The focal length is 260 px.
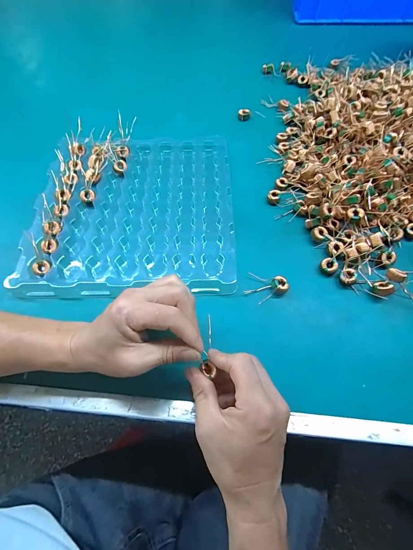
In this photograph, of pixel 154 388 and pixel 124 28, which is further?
pixel 124 28

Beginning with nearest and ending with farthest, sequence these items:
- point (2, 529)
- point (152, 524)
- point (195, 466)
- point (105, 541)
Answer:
point (2, 529) < point (105, 541) < point (152, 524) < point (195, 466)

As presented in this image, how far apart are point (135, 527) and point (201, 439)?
199 mm

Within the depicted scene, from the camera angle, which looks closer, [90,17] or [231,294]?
[231,294]

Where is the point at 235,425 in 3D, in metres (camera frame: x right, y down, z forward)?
(0.023, 0.121, 0.206)

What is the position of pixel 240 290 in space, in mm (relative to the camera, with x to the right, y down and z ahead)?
(44, 20, 329)

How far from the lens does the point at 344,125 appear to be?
411mm

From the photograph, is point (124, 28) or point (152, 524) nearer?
point (152, 524)

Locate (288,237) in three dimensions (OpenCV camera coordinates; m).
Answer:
(0.120, -0.055, 0.376)

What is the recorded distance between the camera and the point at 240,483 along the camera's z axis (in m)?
0.198

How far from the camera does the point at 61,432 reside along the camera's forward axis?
87.3 centimetres

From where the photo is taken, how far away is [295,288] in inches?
13.32

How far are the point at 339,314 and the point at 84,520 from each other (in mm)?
392

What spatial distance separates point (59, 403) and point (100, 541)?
165 mm

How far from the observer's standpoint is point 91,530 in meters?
0.293

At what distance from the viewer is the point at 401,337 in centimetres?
30.6

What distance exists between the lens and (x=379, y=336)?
309 millimetres

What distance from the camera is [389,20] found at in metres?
0.655

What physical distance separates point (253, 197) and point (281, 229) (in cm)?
6.9

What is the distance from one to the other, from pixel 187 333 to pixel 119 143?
1.209 ft

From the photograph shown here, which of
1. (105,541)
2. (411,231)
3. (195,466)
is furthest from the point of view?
(195,466)

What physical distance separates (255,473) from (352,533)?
88.4cm

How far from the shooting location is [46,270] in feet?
1.085
